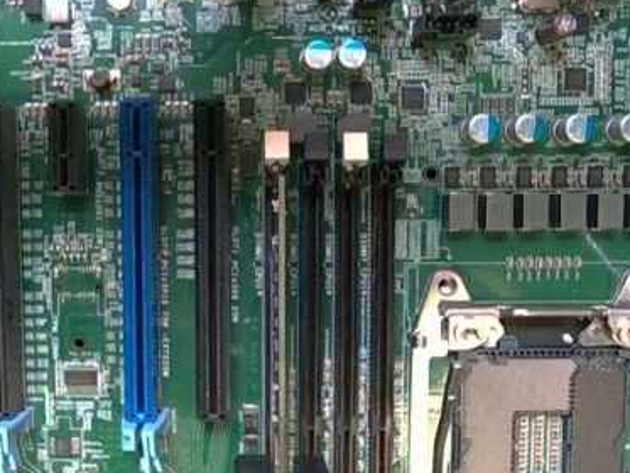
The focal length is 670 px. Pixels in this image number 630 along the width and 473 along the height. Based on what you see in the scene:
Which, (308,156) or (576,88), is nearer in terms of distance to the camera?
(308,156)

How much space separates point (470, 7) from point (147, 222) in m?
0.110

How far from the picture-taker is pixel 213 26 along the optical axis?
0.616ft

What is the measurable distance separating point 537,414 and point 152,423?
0.112m

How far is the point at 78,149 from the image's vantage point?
7.08 inches

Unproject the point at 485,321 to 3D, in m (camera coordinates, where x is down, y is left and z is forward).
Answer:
(0.024, -0.048, 0.199)

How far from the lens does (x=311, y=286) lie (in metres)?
0.194

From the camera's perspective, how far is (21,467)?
19.0 cm

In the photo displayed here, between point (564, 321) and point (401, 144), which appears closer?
point (401, 144)

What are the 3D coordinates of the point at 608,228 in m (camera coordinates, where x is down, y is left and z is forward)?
(-0.002, -0.081, 0.197)

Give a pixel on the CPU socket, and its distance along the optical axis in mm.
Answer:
(546, 440), 204 mm

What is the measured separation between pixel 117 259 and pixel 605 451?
154 mm

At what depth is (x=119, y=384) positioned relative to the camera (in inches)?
7.55

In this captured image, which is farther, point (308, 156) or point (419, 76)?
point (419, 76)

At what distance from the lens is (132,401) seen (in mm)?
183

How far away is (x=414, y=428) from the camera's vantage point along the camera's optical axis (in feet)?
0.657

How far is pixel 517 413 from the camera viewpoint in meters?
0.203

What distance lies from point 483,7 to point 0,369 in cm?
17.2
